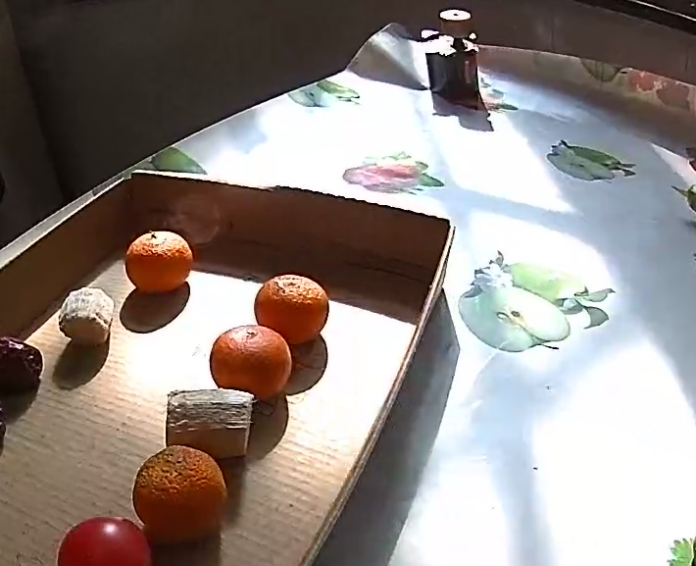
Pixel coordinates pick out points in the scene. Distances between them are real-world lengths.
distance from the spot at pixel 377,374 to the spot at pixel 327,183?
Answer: about 21.0 cm
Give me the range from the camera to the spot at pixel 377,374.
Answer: about 26.1 cm
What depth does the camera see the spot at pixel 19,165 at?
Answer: about 171.5 cm
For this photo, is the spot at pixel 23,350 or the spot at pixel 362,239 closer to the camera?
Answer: the spot at pixel 23,350
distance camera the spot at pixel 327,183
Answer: about 43.8 cm
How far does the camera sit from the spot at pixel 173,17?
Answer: about 152.9 cm
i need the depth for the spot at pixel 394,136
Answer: about 52.7 cm
